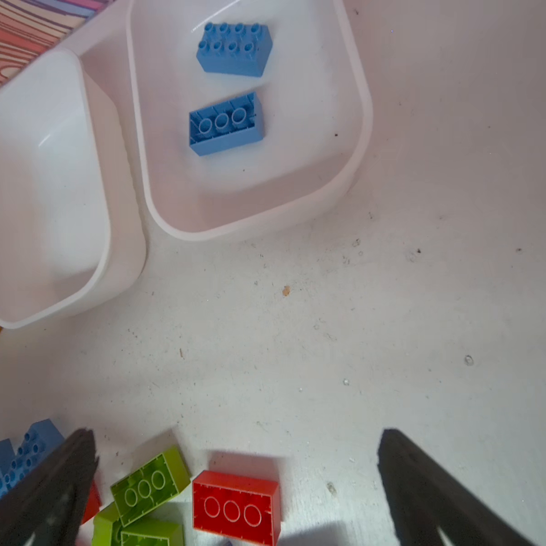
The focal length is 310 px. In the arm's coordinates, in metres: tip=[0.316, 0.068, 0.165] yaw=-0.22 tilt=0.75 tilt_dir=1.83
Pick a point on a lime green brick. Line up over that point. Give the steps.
Lime green brick: pixel (106, 522)
Spot straight below the gripper: (311, 377)
Gap right in the image ≈ -0.169 m
Gap up in the image ≈ -0.112 m
Image right, in the arm's axes = (cos(yaw), sin(yaw)) = (cos(-0.22), sin(-0.22)) = (0.976, -0.218)
Image up, in the arm's axes = (-sin(yaw), cos(yaw)) = (0.218, 0.976)
Move = gap right · image right + gap up · image up = -0.169 · (0.976, -0.218) + (-0.112) · (0.218, 0.976) = (-0.189, -0.072) m
New position = tip + move = (0.316, 0.068) + (-0.189, -0.072) = (0.127, -0.004) m
Distance to move = √((-0.189)² + (-0.072)²) = 0.202 m
Lined up before the move (within 0.02 m)? 0.202 ≥ 0.02, so no
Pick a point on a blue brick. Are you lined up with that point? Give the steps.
Blue brick: pixel (233, 46)
Spot straight below the gripper: (311, 377)
Gap right in the image ≈ -0.048 m
Gap up in the image ≈ 0.267 m
Image right, in the arm's axes = (cos(yaw), sin(yaw)) = (cos(-0.22), sin(-0.22)) = (0.976, -0.218)
Image up, in the arm's axes = (-sin(yaw), cos(yaw)) = (0.218, 0.976)
Move = gap right · image right + gap up · image up = -0.048 · (0.976, -0.218) + 0.267 · (0.218, 0.976) = (0.011, 0.271) m
New position = tip + move = (0.316, 0.068) + (0.011, 0.271) = (0.327, 0.339) m
Distance to move = √(0.011² + 0.271²) = 0.271 m
Lined up (within 0.02 m)? 0.271 ≥ 0.02, so no
